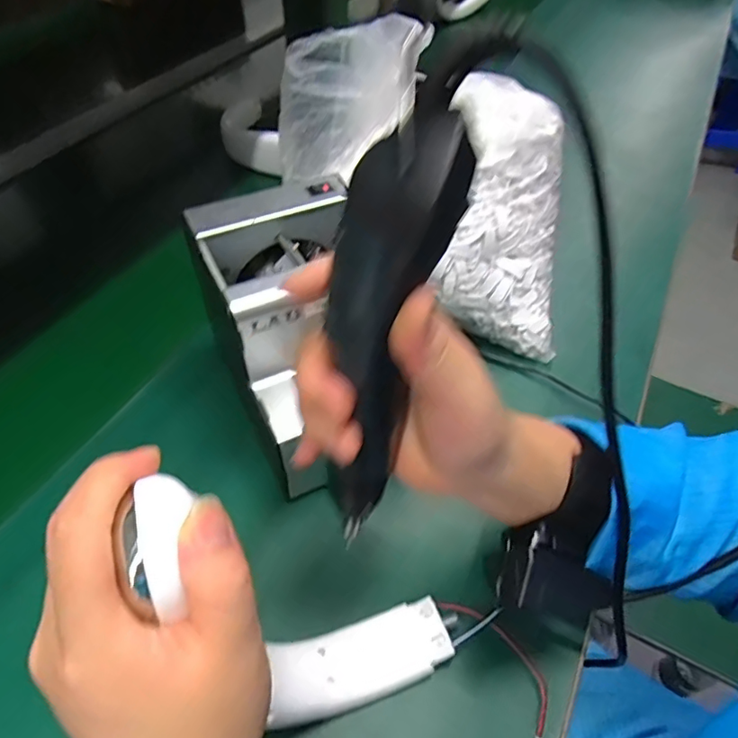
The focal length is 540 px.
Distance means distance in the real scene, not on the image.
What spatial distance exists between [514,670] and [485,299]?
0.290m

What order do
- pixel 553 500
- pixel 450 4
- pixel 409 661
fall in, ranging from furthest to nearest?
pixel 450 4 → pixel 409 661 → pixel 553 500

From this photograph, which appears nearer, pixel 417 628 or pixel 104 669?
pixel 104 669

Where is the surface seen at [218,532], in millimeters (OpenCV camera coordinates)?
(-51, 55, 182)

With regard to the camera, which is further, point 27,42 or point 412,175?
point 27,42

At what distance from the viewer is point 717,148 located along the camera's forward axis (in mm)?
2260

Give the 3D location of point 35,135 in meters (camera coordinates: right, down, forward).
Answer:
(-0.795, -0.557, 1.282)

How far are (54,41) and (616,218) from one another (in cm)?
125.9

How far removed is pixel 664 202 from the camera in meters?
0.922

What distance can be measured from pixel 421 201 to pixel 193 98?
101.00 inches

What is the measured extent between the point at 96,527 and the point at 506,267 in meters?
0.400

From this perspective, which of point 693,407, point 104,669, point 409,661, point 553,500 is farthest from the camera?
point 693,407

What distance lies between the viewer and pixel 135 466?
0.190 m

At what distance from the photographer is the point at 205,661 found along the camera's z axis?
17.2 cm

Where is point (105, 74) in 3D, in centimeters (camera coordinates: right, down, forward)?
(-63.5, -71.1, 129.6)

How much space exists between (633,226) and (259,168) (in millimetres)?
650

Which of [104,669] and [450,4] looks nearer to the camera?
[104,669]

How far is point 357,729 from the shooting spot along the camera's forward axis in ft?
1.007

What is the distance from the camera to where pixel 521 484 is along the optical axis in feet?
0.880

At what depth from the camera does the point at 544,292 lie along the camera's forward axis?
49.2cm

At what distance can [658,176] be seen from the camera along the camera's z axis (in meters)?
0.888

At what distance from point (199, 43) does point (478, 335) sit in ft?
4.246

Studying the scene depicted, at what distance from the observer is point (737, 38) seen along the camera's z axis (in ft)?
6.484
